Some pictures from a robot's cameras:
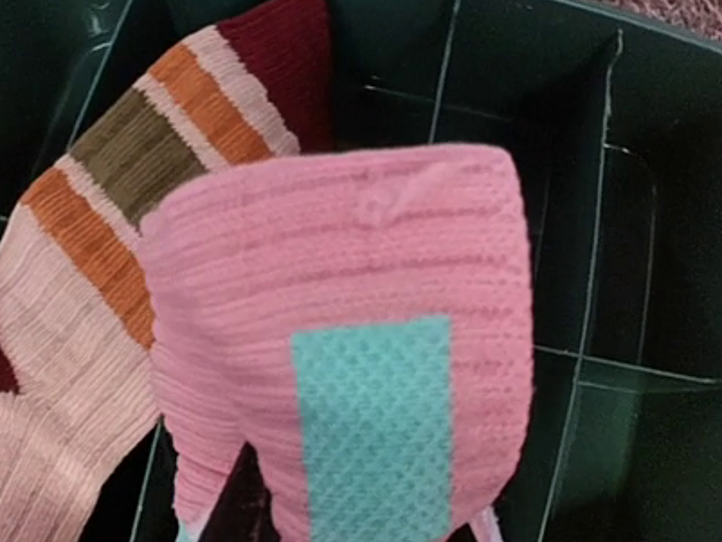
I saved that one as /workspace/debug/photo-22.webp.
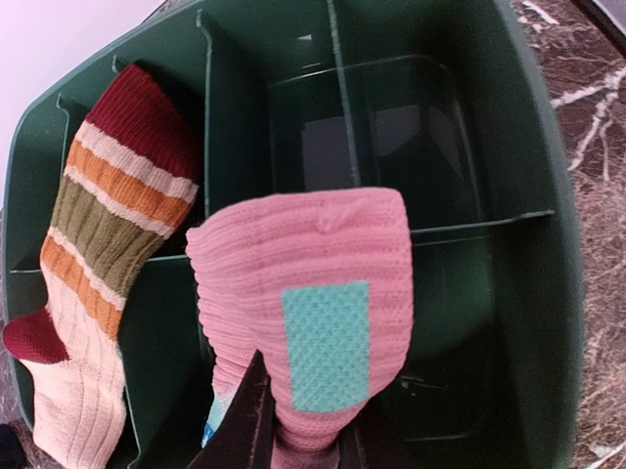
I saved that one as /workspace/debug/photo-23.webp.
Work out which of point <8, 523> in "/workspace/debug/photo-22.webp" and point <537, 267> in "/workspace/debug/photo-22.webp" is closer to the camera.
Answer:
point <8, 523> in "/workspace/debug/photo-22.webp"
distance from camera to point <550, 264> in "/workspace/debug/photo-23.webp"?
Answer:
about 8.2 centimetres
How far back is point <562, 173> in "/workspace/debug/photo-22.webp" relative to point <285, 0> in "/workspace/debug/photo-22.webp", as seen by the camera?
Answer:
about 4.6 centimetres
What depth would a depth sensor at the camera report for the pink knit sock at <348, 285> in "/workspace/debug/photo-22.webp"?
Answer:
about 5.8 centimetres
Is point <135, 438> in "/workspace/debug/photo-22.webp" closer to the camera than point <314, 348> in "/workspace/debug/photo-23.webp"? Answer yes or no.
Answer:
no
